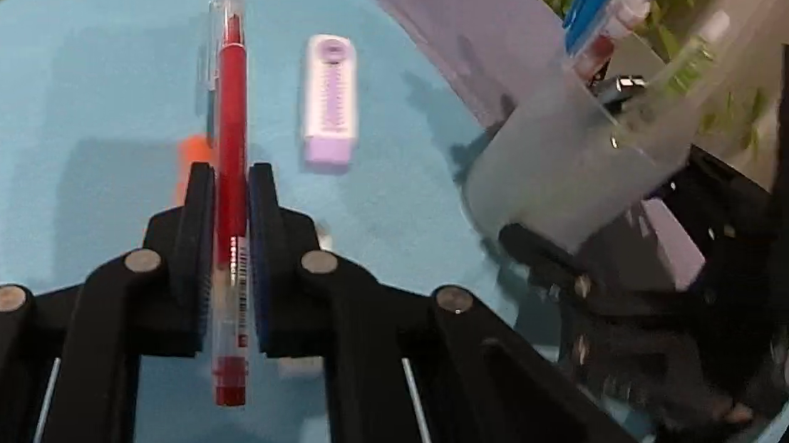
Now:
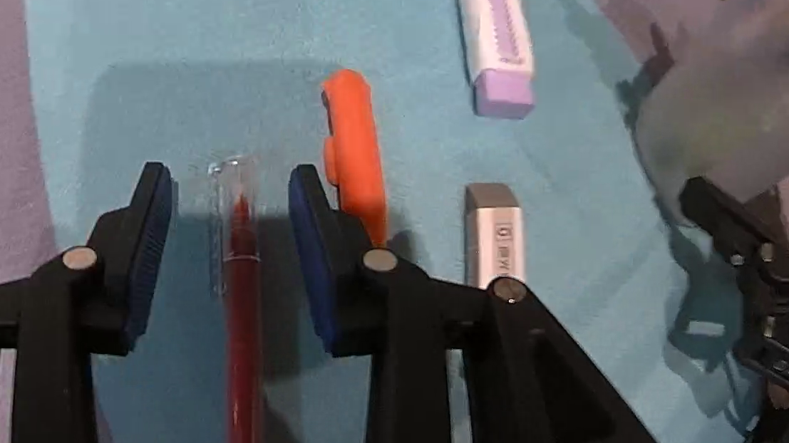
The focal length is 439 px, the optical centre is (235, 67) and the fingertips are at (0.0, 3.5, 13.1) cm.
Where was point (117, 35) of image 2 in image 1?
[41, 102]
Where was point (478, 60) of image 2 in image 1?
[305, 129]
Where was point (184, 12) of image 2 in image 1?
[91, 87]
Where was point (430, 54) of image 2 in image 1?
[273, 123]
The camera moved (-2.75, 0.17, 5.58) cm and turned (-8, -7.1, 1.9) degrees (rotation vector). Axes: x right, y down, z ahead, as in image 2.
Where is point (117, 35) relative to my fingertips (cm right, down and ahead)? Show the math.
Match in image 1: (41, 102)
Lens distortion: too large to triangulate
Estimated depth ≈ 16.7 cm
Right of the camera = (x − centre x) × depth / focal length = (117 − 235) × 16.7 / 439 = -4.5 cm
Down from the camera = (y − centre y) × depth / focal length = (35 − 67) × 16.7 / 439 = -1.2 cm
Offset = (right, down, depth) − fingertips = (-4.5, -1.2, 16.7) − (0.0, 3.5, 13.1) = (-4.5, -4.7, 3.6) cm
Between the fingers? no
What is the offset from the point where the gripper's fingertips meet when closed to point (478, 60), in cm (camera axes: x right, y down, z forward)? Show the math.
Match in image 1: (305, 129)
Lens distortion: too large to triangulate
Estimated depth ≈ 13.6 cm
Right of the camera ≈ 8.5 cm
Down from the camera ≈ -0.2 cm
Offset = (right, down, depth) − fingertips = (8.5, -0.2, 13.6) − (0.0, 3.5, 13.1) = (8.5, -3.7, 0.5) cm
Between the fingers? no
